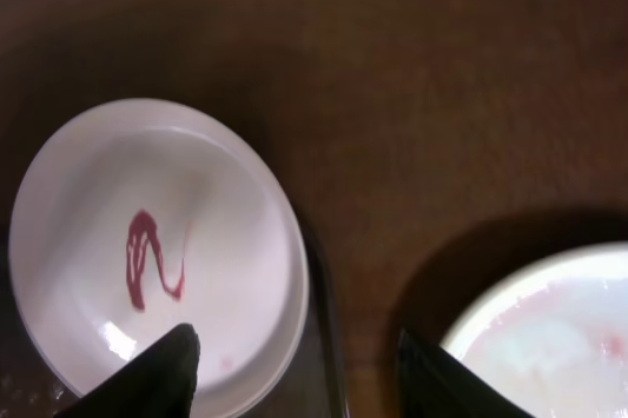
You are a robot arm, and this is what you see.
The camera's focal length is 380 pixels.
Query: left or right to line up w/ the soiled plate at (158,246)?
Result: left
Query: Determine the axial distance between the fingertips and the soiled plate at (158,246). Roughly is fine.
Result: around 13 centimeters
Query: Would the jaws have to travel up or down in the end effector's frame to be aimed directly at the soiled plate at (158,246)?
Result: down
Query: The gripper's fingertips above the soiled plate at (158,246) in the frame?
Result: no
